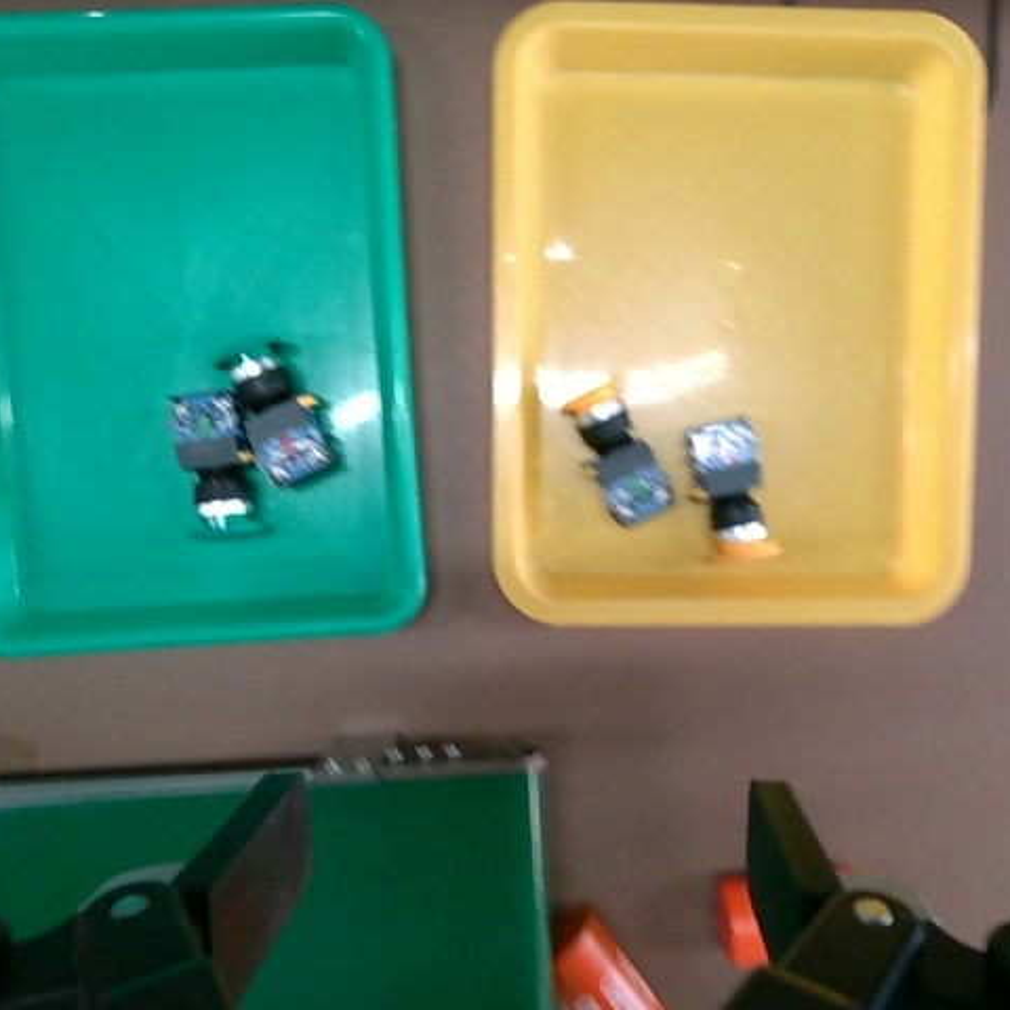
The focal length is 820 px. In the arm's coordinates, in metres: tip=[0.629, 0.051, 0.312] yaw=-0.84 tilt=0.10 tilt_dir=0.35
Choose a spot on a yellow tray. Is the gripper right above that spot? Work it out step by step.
Yellow tray: at (739, 188)
Spot straight below the gripper: (544, 607)
Offset right in the picture: about 0.116 m
Offset up in the picture: about 0.234 m
Picture right, in the arm's axes = (cos(yaw), sin(yaw)) = (cos(-0.84), sin(-0.84)) = (0.667, -0.745)
Picture up, in the arm's axes = (-sin(yaw), cos(yaw)) = (0.745, 0.667)
Move = offset right * picture right + offset up * picture up = 0.116 * (0.667, -0.745) + 0.234 * (0.745, 0.667) = (0.252, 0.070) m
New position = tip + move = (0.629, 0.051) + (0.252, 0.070) = (0.881, 0.121) m
Distance to move = sqrt(0.252^2 + 0.070^2) = 0.262 m
Lined up (within 0.02 m)? 0.262 >= 0.02, so no
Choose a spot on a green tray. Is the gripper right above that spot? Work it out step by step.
Green tray: at (158, 190)
Spot straight below the gripper: (544, 607)
Offset right in the picture: about -0.211 m
Offset up in the picture: about 0.235 m
Picture right, in the arm's axes = (cos(yaw), sin(yaw)) = (cos(-0.84), sin(-0.84)) = (0.667, -0.745)
Picture up, in the arm's axes = (-sin(yaw), cos(yaw)) = (0.745, 0.667)
Move = offset right * picture right + offset up * picture up = -0.211 * (0.667, -0.745) + 0.235 * (0.745, 0.667) = (0.034, 0.314) m
New position = tip + move = (0.629, 0.051) + (0.034, 0.314) = (0.663, 0.365) m
Distance to move = sqrt(0.034^2 + 0.314^2) = 0.316 m
Lined up (within 0.02 m)? 0.316 >= 0.02, so no
